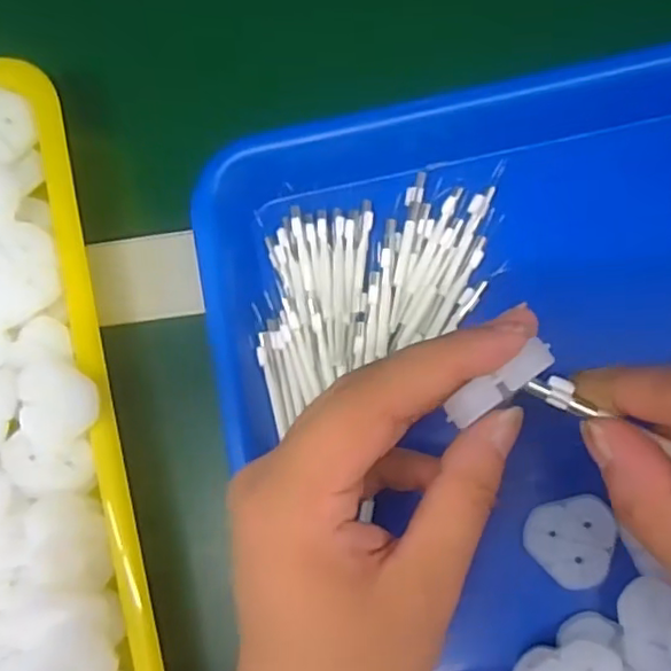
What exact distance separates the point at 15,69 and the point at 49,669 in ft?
0.841

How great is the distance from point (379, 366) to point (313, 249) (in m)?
0.128

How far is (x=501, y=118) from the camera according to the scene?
334 millimetres

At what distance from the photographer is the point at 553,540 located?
269 millimetres

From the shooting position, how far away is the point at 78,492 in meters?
0.301

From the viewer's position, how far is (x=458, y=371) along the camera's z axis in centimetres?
18.7

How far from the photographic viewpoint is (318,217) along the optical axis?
12.37 inches

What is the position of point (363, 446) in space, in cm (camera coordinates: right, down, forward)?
(0.8, 3.0, 18.5)

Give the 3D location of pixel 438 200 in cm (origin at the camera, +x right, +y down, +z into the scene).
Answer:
(4.7, -5.9, 30.7)

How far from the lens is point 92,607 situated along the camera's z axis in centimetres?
28.6

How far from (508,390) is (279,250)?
0.145m

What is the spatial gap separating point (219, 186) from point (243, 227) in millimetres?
20

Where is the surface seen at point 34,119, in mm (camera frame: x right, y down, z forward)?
(-130, -94, 333)

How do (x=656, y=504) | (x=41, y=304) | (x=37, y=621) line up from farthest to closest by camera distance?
(x=41, y=304)
(x=37, y=621)
(x=656, y=504)

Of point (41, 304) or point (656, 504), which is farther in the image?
point (41, 304)

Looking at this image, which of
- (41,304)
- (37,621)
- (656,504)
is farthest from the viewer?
(41,304)

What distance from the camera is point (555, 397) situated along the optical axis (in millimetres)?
203

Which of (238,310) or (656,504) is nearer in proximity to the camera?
(656,504)

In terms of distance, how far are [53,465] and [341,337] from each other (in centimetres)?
13.5

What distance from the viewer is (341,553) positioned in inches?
7.40

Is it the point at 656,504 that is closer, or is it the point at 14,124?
the point at 656,504

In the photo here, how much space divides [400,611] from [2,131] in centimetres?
28.1

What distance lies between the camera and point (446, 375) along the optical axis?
18.7cm
